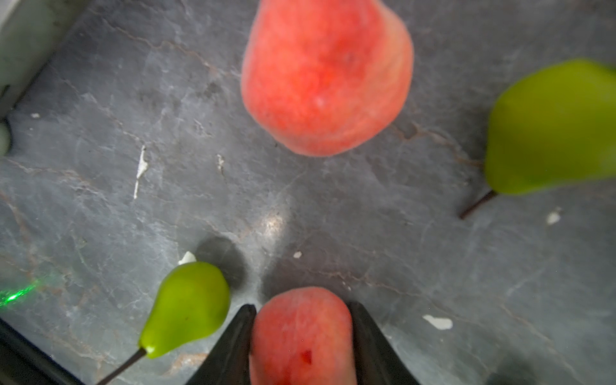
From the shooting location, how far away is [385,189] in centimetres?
8.2

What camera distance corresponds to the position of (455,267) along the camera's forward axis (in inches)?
3.31

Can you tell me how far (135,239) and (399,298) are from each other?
0.129m

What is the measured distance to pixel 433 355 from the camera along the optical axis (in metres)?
0.094

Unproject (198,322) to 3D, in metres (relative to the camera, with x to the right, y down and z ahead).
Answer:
(-0.039, 0.046, 0.082)

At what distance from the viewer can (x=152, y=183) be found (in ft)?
0.331

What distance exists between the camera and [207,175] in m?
0.095

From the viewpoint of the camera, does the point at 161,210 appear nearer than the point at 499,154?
No

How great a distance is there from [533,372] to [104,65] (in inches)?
8.44

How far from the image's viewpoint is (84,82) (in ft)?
0.314

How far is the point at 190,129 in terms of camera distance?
0.091 metres

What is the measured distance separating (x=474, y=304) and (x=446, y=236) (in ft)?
0.098

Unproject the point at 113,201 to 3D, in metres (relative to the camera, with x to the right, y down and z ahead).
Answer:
(-0.094, 0.005, 0.108)

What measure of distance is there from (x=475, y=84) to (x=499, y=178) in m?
0.029

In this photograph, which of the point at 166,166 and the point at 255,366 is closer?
the point at 255,366

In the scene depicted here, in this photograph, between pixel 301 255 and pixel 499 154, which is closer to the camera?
pixel 499 154

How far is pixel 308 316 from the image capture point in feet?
0.248

